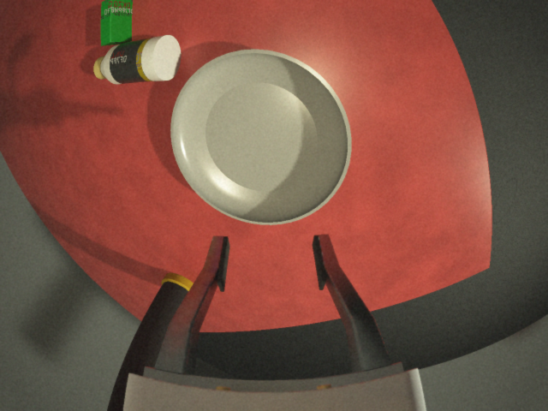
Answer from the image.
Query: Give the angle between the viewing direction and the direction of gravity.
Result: around 36 degrees
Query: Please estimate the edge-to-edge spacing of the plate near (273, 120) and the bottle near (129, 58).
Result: around 21 millimeters
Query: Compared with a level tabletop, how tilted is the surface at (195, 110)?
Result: around 24 degrees
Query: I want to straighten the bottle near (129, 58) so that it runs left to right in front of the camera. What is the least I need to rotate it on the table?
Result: around 6 degrees
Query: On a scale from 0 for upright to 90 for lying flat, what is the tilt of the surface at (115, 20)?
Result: around 2 degrees
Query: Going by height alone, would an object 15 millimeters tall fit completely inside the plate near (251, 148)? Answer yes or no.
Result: yes
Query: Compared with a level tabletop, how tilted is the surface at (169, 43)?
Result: around 90 degrees
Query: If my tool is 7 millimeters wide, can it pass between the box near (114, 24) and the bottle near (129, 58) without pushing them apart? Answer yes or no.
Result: no
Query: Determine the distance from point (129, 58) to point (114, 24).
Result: around 68 millimeters
